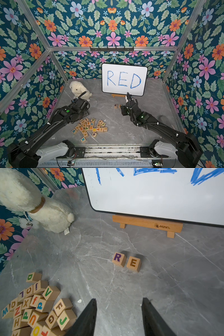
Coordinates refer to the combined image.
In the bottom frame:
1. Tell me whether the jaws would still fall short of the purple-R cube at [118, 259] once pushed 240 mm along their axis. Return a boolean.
False
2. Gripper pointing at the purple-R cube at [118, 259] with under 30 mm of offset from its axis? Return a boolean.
False
